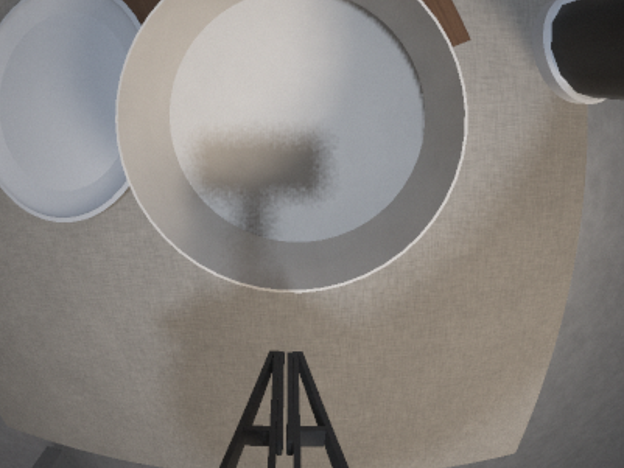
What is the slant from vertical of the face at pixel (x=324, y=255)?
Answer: approximately 0 deg
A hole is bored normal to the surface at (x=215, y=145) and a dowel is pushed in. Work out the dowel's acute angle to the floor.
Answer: approximately 90 deg
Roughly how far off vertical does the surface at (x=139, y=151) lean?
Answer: approximately 0 deg
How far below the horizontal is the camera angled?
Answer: approximately 71 deg
